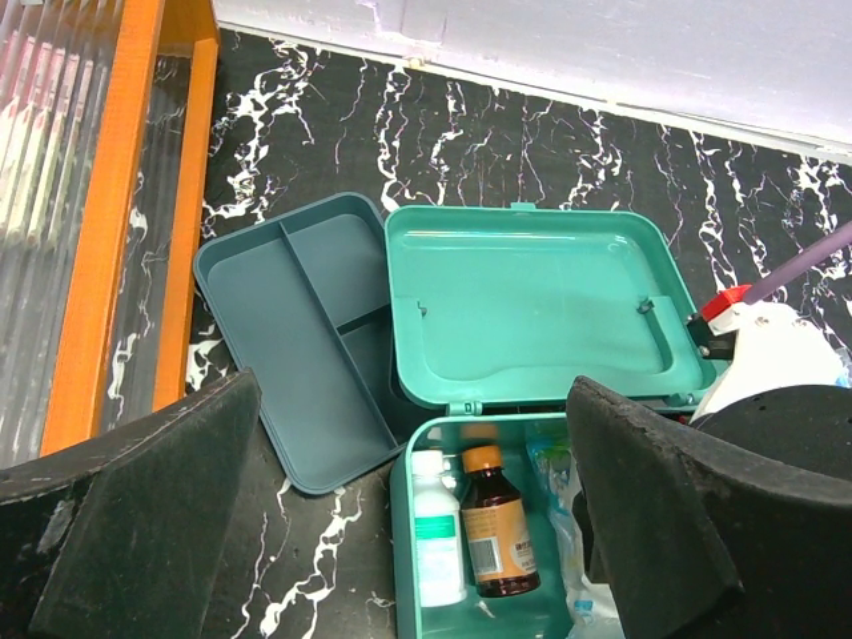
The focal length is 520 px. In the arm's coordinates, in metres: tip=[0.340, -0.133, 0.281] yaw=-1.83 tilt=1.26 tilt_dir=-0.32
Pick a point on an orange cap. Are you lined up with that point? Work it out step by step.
Orange cap: at (481, 458)
Going straight down, the gripper lands at: (354, 477)
Gap right in the picture ≈ 0.090 m
Gap up in the picture ≈ 0.013 m
Picture right, in the arm's axes = (cos(yaw), sin(yaw)) = (cos(-1.83), sin(-1.83)) = (-0.256, -0.967)
Picture up, in the arm's axes = (-sin(yaw), cos(yaw)) = (0.967, -0.256)
Move = gap right × picture right + gap up × picture up = 0.090 × (-0.256, -0.967) + 0.013 × (0.967, -0.256) = (-0.010, -0.090) m
New position = tip + move = (0.340, -0.133) + (-0.010, -0.090) = (0.330, -0.223) m
Length of the move = √((-0.010)² + (-0.090)²) = 0.091 m
Lined up (within 0.02 m)? 0.091 ≥ 0.02, so no
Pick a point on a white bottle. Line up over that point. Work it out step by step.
White bottle: at (435, 506)
Going straight down, the gripper lands at: (354, 477)
Gap right in the picture ≈ 0.054 m
Gap up in the picture ≈ -0.020 m
Picture right, in the arm's axes = (cos(yaw), sin(yaw)) = (cos(-1.83), sin(-1.83)) = (-0.256, -0.967)
Picture up, in the arm's axes = (-sin(yaw), cos(yaw)) = (0.967, -0.256)
Move = gap right × picture right + gap up × picture up = 0.054 × (-0.256, -0.967) + (-0.020) × (0.967, -0.256) = (-0.033, -0.047) m
New position = tip + move = (0.340, -0.133) + (-0.033, -0.047) = (0.307, -0.180) m
Length of the move = √((-0.033)² + (-0.047)²) = 0.057 m
Already lined up (within 0.02 m)? 0.057 ≥ 0.02, so no
